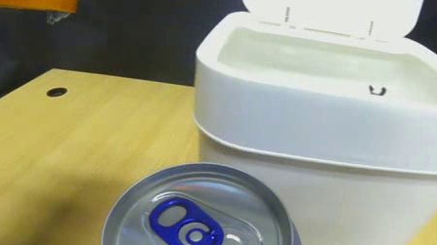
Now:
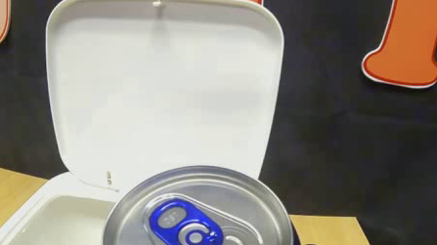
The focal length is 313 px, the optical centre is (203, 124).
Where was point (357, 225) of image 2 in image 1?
out of view
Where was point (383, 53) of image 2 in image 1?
out of view
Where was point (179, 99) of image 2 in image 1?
out of view
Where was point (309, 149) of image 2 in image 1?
hidden
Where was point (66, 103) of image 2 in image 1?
out of view
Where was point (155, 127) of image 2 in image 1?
out of view
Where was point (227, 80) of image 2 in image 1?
out of view
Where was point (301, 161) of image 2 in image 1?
hidden
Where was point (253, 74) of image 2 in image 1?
out of view
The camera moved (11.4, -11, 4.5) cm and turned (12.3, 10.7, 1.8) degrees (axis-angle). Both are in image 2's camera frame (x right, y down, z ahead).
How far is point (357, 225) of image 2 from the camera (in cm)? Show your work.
Match in image 1: out of view, so can't triangulate
Estimated depth ≈ 59.7 cm
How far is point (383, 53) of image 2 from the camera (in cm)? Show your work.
Match in image 1: out of view, so can't triangulate
Estimated depth ≈ 42.0 cm
